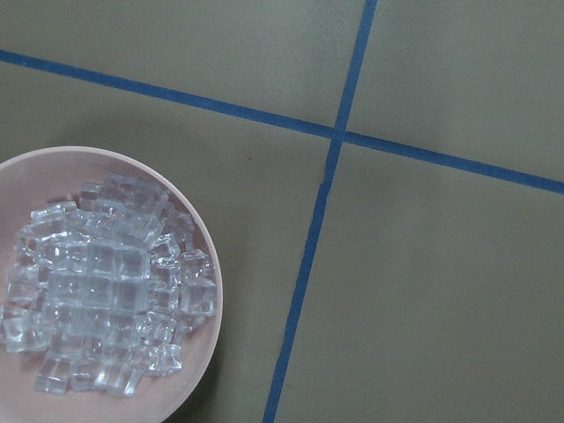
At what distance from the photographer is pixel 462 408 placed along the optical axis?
36.0 centimetres

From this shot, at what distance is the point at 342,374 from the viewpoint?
0.36 m

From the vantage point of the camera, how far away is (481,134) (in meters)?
0.36

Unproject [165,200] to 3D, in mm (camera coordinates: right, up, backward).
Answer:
(-89, 7, -309)

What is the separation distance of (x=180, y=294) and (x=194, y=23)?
24.0 cm

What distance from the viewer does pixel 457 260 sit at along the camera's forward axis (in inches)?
14.24

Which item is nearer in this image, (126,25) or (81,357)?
(81,357)

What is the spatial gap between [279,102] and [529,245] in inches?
10.05

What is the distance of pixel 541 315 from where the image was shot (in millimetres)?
360

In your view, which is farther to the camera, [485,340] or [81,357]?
[485,340]

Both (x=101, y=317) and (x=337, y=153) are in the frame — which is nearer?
(x=101, y=317)

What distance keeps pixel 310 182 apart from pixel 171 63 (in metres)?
0.17

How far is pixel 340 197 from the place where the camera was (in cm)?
36.4

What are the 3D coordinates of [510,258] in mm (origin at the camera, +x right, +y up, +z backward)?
(202, -43, -361)

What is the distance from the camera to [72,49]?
14.50 inches

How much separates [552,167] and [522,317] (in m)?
0.14

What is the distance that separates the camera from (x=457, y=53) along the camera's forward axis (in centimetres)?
36.3

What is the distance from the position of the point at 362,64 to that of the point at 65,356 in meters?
0.34

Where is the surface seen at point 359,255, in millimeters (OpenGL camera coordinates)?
(68, -40, -363)

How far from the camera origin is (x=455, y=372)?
361 mm

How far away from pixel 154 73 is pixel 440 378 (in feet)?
1.22
